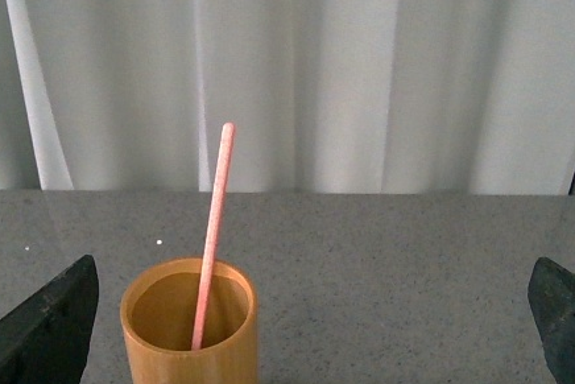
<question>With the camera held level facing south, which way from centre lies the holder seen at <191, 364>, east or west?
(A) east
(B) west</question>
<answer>A</answer>
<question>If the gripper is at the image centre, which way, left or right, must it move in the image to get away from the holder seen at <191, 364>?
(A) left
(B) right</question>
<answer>B</answer>
